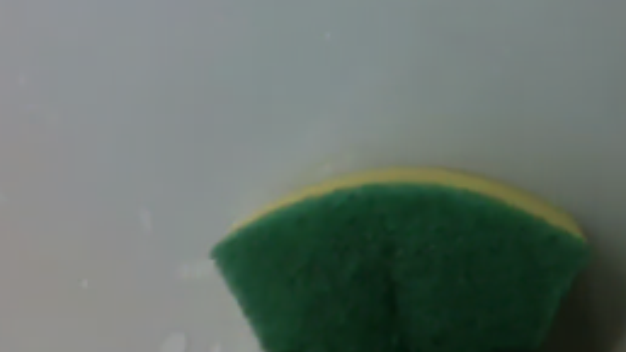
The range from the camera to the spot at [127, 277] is 27 centimetres.
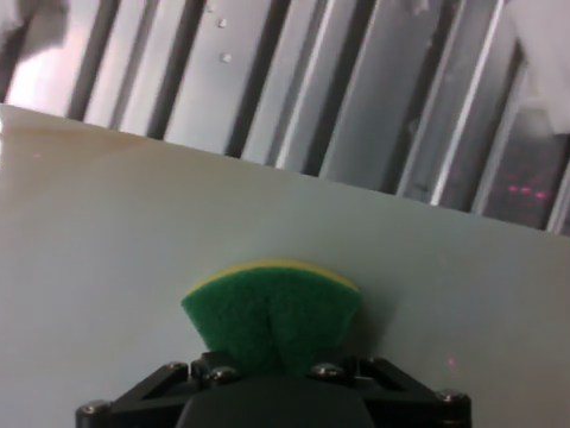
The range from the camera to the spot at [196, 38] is 26 centimetres.
